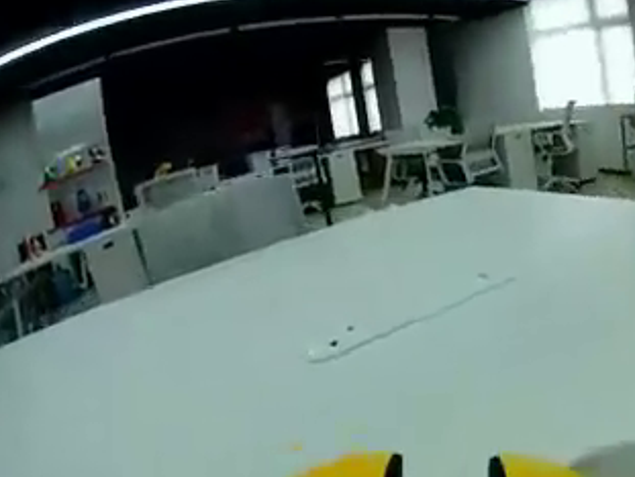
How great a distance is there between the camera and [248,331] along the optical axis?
1.884 feet

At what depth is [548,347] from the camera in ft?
1.143

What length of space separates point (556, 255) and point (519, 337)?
0.235m

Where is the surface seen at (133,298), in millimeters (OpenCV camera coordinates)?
(-419, 124, 900)

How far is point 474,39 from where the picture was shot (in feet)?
18.253

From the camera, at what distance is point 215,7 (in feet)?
13.097

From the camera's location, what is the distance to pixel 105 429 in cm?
40.6

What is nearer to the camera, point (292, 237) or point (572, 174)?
point (292, 237)

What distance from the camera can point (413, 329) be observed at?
18.23 inches

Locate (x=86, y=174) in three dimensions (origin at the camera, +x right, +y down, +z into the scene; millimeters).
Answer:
(-2108, -578, 3445)

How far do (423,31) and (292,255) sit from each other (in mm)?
6137

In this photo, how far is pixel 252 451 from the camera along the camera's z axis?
32.7cm

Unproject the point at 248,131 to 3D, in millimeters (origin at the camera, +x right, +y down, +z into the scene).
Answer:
(-940, -1364, 5432)

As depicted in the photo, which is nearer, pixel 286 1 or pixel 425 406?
pixel 425 406

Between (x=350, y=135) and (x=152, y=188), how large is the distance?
3.764 m

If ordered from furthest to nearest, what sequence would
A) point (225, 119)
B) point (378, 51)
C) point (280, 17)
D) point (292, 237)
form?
1. point (378, 51)
2. point (225, 119)
3. point (280, 17)
4. point (292, 237)

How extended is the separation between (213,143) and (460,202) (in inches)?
185.15

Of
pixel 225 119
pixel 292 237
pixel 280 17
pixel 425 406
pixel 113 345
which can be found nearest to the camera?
pixel 425 406

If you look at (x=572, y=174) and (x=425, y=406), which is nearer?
(x=425, y=406)

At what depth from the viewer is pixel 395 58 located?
5725mm

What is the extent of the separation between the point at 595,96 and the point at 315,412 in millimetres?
5306

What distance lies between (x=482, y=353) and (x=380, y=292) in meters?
0.228

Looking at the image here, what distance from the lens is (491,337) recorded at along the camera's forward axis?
39.9cm
